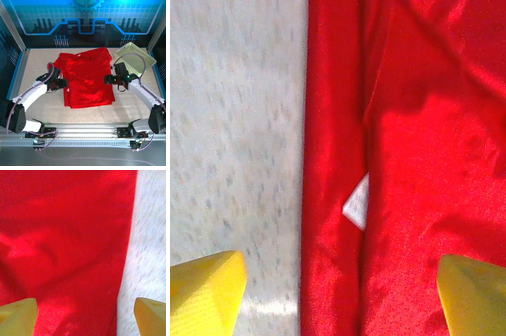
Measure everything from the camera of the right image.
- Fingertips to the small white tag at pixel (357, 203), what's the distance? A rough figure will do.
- 97 millimeters.
